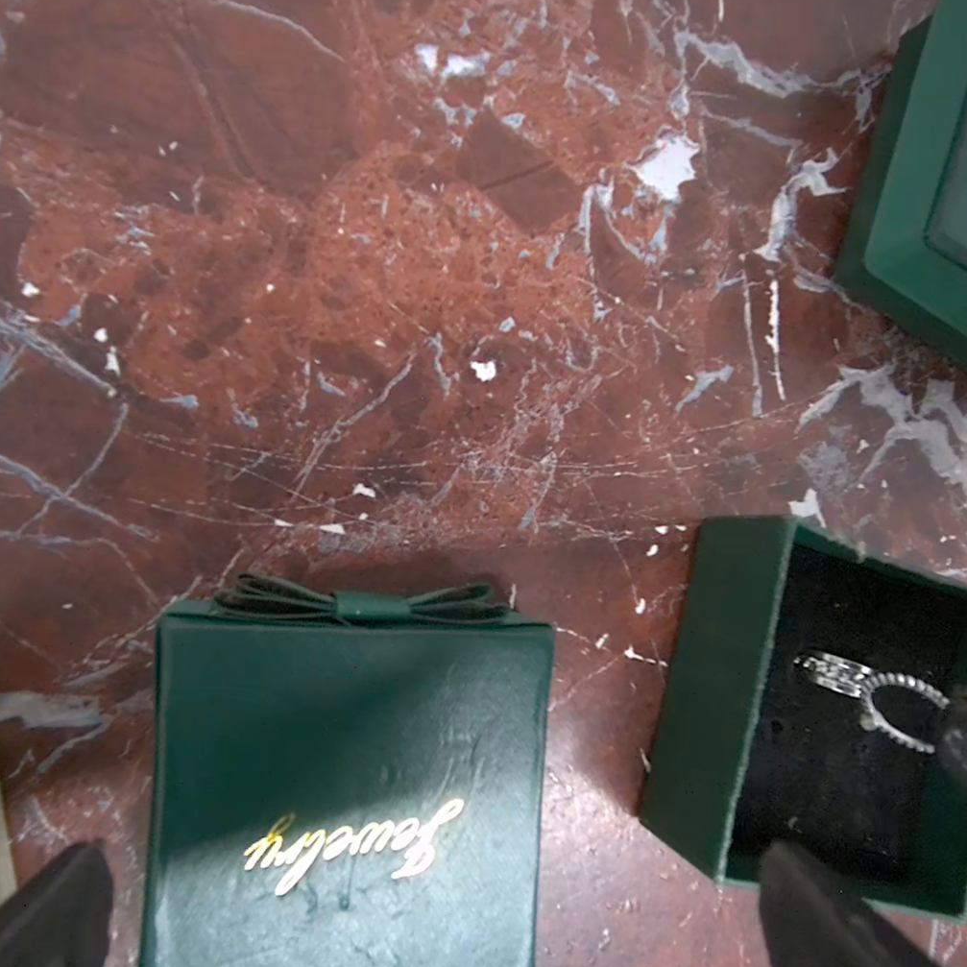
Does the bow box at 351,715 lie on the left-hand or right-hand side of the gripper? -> left
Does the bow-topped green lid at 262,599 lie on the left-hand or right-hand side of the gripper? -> left
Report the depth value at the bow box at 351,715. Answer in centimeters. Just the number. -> 13.3
